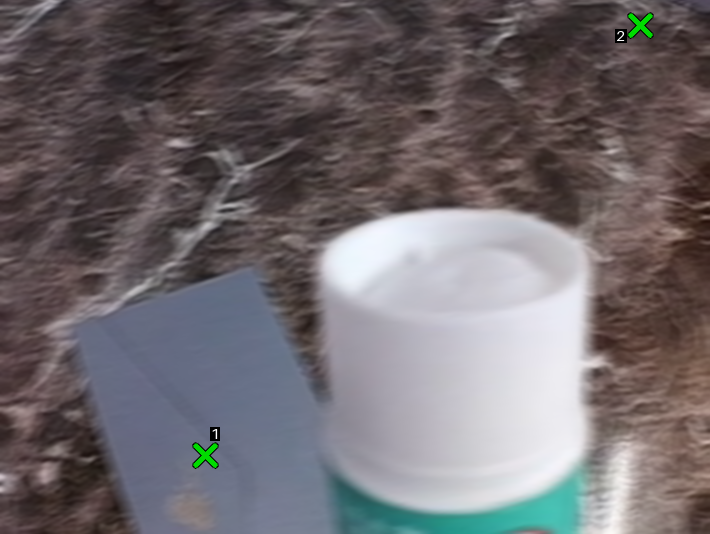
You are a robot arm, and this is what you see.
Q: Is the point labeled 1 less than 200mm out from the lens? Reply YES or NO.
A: NO
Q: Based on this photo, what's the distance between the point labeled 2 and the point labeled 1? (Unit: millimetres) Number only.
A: 514
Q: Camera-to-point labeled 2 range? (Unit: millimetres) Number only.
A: 569
